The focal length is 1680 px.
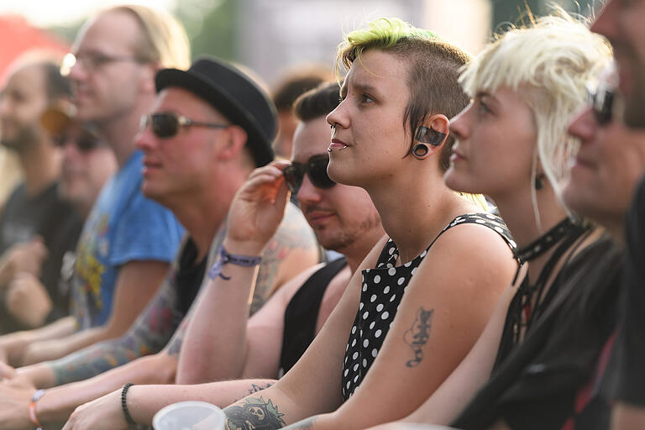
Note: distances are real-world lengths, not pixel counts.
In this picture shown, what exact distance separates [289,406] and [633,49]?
7.55 feet

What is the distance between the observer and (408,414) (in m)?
4.08

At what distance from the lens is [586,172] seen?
3131 mm

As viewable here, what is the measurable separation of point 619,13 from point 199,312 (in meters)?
3.77

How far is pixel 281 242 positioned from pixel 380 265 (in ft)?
6.68

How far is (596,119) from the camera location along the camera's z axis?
3.15 m

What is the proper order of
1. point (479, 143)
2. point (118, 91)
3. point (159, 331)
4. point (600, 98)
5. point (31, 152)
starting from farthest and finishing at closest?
point (31, 152) → point (118, 91) → point (159, 331) → point (479, 143) → point (600, 98)

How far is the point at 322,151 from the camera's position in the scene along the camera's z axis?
6.23 meters

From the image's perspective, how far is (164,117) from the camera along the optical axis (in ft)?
26.8

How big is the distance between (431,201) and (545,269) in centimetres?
120

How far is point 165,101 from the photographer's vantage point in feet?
27.3

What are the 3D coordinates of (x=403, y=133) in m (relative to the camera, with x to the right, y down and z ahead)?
(0.23, -0.23, 4.79)

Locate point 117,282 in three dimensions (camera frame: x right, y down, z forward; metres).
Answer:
(-1.07, 0.35, 8.77)

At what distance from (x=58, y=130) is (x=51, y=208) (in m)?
0.75

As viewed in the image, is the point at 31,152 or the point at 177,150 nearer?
the point at 177,150

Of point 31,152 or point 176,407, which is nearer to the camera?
point 176,407

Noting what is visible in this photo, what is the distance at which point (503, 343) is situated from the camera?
3781 millimetres

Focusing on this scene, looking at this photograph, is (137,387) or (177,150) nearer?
(137,387)

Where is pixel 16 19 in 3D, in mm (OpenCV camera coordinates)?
(-3616, -2306, 19859)

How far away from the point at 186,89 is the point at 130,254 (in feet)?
2.99

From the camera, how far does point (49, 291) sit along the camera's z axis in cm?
1174

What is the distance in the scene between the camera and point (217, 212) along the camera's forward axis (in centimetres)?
804

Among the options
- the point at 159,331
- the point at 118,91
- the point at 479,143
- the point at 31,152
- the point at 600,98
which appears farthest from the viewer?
the point at 31,152
